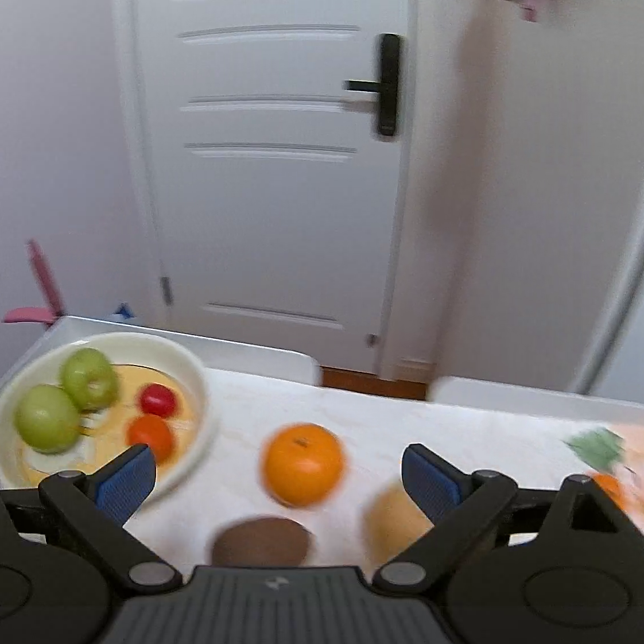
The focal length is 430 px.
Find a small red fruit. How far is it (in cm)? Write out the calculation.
Position in the image: (158, 399)
Edge pixels: (139, 395), (178, 406)
Apparent span = √((178 − 139)² + (406 − 395)²) = 41 px
Real span ≈ 3.4 cm
Distance = focal length × real span ÷ apparent span = 430 × 3.4 ÷ 41 = 35.7 cm
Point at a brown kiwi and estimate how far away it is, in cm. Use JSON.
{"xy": [262, 541], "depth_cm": 23.9}
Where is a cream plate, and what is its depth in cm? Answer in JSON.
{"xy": [196, 363], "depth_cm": 36.9}
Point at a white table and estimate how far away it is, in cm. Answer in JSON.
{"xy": [557, 398], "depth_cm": 32.4}
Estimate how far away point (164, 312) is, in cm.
156.2
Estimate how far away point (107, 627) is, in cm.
4.5
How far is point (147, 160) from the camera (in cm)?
120.4
